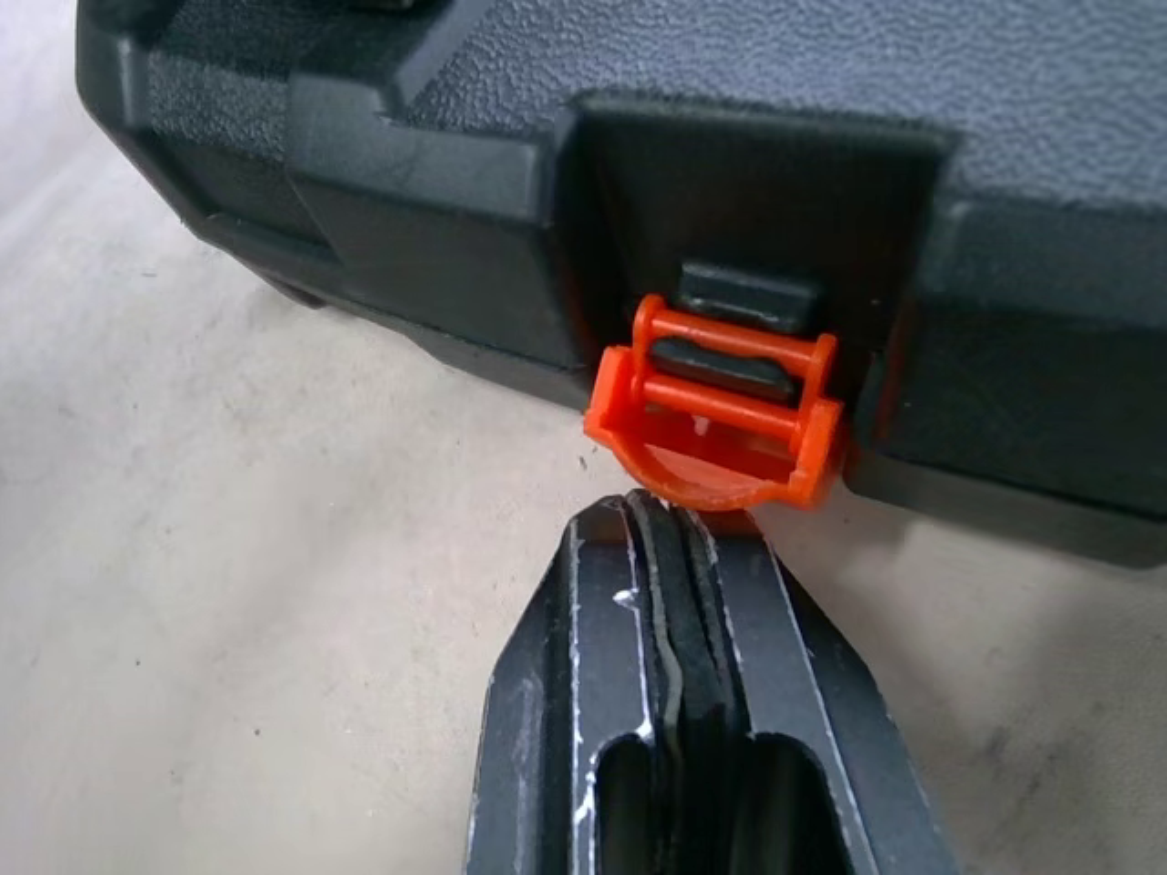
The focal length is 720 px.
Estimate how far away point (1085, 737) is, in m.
0.084
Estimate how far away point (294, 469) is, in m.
0.136
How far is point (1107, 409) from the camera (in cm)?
6.2
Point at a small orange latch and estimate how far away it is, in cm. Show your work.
Position in the image: (715, 416)
Endpoints: (696, 509), (737, 327)
Apparent size = sqrt((737 - 696)^2 + (509 - 327)^2) = 187 px
Actual size: about 2.0 cm
Depth = focal length * actual size / apparent size = 720 * 2.0 / 187 = 7.7 cm
